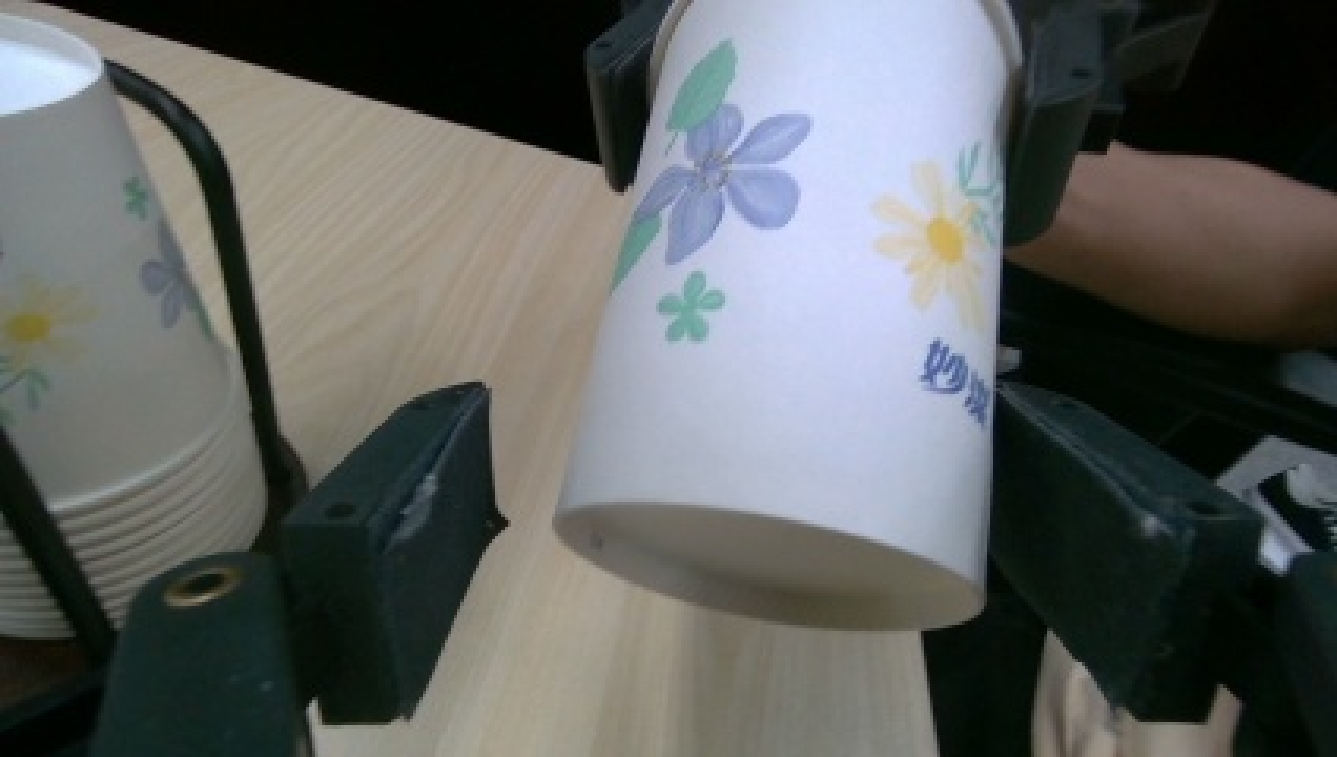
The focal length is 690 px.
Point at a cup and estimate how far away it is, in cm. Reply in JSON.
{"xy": [805, 298], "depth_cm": 7.8}
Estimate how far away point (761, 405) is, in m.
0.07
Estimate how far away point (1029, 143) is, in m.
0.10
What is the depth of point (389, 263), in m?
0.34
